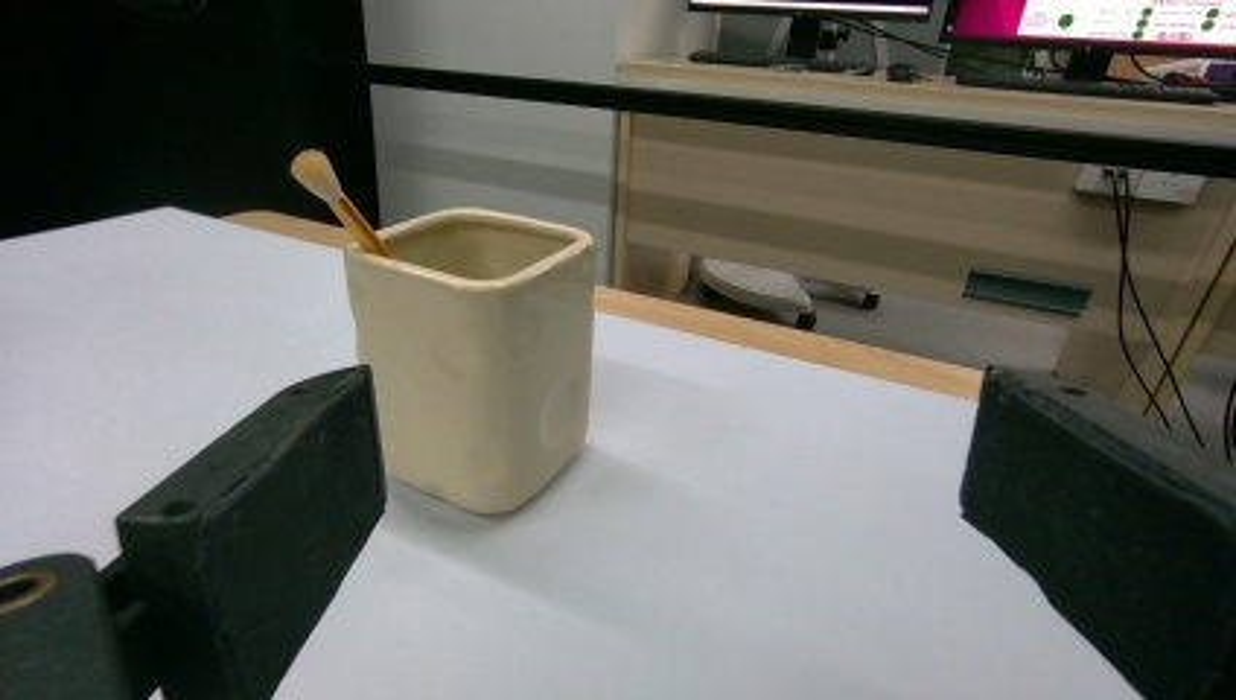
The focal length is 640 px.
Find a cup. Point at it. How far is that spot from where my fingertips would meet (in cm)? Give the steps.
Where the fingertips would meet: at (666, 386), depth ≈ 11.2 cm
Cup: at (473, 301), depth ≈ 21.4 cm
Forward = object depth - fingertip depth = 21.4 - 11.2 = 10.2 cm
Right of the fingertips ≈ -5.7 cm
Down from the fingertips ≈ -2.3 cm
Total distance = √(forward² + right² + down²) = √(10.2² + (-5.7)² + (-2.3)²) = 11.9 cm
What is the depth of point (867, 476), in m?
0.304
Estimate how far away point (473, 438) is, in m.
0.240
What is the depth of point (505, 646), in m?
0.210
